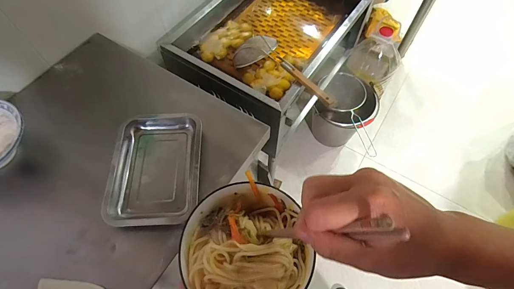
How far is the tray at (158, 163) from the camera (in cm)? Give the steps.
Edges: (151, 114), (151, 225)
Actual size ≈ 24.6 cm
Size in the image = 225 − 114 = 111 px
Focal length ≈ 290 px
Distance = focal length × actual size ÷ size in the image = 290 × 24.6 ÷ 111 = 64.3 cm
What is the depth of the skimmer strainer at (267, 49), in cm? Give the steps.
Edges: (232, 58), (333, 100)
Actual size ≈ 36.4 cm
Size in the image = √((333 − 232)² + (100 − 58)²) = 109 px
Distance = focal length × actual size ÷ size in the image = 290 × 36.4 ÷ 109 = 96.8 cm
